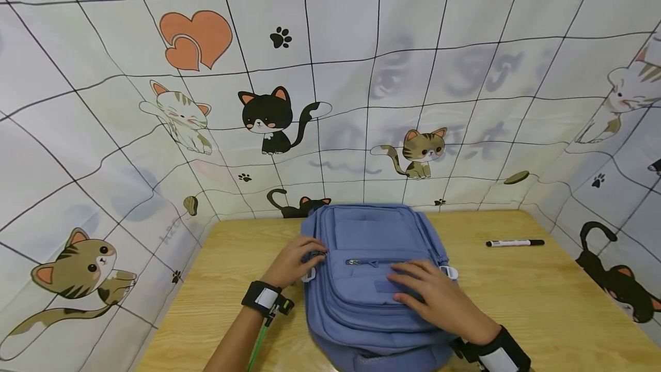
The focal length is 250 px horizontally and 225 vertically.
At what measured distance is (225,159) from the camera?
589 millimetres

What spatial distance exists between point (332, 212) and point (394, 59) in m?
0.41

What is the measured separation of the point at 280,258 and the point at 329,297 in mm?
131

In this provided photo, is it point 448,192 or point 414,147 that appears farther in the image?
point 448,192

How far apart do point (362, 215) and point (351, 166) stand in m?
0.15

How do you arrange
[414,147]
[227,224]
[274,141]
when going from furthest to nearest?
[227,224] > [414,147] > [274,141]

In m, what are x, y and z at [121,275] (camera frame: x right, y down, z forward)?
(-0.382, 0.182, 0.456)

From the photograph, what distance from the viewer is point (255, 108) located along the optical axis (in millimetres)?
496

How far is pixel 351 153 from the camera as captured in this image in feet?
2.09

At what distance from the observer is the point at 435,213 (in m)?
0.78

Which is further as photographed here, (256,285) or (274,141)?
(274,141)

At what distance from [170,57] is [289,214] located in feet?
1.76

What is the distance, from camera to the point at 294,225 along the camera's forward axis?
801 mm

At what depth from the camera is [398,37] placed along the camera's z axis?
1.426ft

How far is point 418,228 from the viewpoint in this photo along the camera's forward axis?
644mm

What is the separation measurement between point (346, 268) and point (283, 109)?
394 millimetres

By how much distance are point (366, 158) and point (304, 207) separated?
0.873 ft

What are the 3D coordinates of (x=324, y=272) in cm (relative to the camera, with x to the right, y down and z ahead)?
(-0.5, 20.9, 54.0)

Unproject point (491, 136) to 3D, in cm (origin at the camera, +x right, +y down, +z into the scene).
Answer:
(40.2, -13.6, 59.7)

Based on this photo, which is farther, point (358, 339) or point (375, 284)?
point (375, 284)

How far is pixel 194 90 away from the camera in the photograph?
0.46 metres

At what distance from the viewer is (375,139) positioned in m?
0.60

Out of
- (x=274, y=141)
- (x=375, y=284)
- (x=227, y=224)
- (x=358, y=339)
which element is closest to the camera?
(x=358, y=339)
